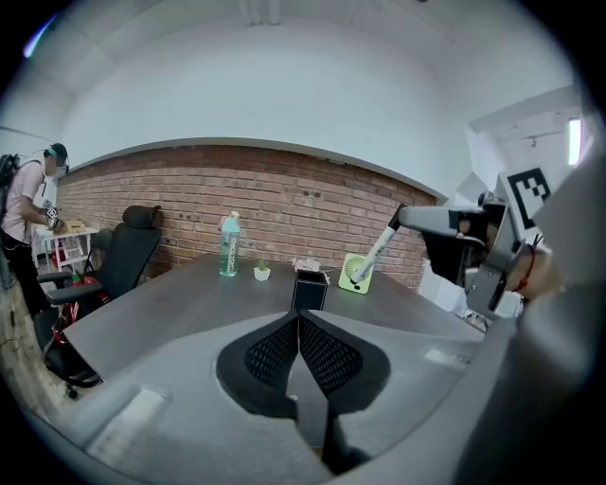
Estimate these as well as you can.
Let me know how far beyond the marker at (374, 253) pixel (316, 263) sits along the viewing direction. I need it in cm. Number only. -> 45.5
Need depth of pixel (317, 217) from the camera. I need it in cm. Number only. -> 88.1
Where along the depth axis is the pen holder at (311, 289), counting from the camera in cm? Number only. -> 37.6
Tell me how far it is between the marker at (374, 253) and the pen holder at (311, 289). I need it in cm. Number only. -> 22.9
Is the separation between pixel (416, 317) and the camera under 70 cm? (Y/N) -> Y
